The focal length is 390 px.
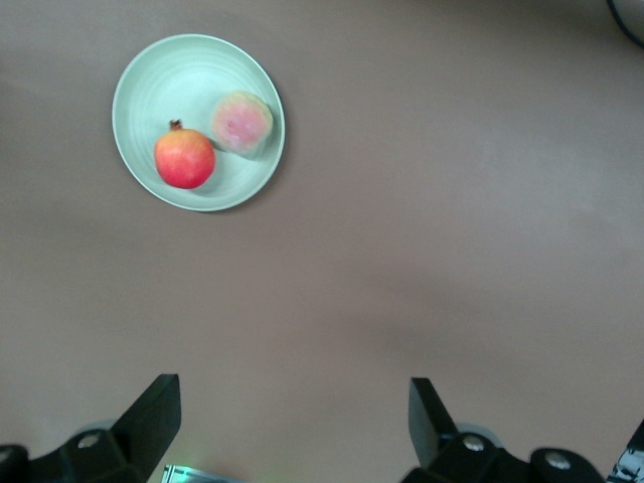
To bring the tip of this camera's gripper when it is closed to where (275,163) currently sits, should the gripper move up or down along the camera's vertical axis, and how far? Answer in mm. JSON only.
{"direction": "up", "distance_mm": 169}

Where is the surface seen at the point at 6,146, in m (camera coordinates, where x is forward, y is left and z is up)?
(0.537, 0.443, 0.135)

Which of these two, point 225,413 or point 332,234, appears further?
point 225,413

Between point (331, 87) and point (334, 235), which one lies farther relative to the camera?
point (334, 235)

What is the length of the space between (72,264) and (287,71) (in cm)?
42.2

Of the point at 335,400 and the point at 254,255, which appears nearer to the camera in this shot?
the point at 254,255

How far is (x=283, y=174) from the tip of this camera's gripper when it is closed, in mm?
427

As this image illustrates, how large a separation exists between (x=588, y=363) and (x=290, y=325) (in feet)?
1.623

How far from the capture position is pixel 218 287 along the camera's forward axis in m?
0.590

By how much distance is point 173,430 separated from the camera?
0.473 feet

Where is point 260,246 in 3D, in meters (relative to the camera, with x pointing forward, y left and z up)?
(0.578, 0.095, -0.004)

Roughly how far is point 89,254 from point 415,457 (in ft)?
2.044

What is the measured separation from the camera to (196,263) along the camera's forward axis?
0.581 m

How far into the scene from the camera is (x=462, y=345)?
0.622m

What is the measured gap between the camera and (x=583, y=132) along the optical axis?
0.558 meters

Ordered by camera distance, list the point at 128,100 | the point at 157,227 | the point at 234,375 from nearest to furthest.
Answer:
the point at 128,100 → the point at 157,227 → the point at 234,375

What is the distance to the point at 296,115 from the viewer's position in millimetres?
541

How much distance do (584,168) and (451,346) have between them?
13.13 inches

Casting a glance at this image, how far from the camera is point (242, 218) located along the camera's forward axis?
56.9 centimetres

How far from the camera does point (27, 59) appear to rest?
1.685 ft

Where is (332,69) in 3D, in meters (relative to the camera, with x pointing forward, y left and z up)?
(0.530, -0.011, 0.237)

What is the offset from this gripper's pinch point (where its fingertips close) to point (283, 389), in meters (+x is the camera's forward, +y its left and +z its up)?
(0.466, 0.056, -0.178)

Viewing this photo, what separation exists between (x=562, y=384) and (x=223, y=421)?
0.567 m

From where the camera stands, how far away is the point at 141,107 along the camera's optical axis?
1.711 ft

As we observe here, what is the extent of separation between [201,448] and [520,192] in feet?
2.148

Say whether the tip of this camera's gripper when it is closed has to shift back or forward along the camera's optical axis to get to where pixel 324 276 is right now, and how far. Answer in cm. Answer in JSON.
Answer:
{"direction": "forward", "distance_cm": 42.7}

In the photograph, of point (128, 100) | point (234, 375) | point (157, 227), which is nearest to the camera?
point (128, 100)
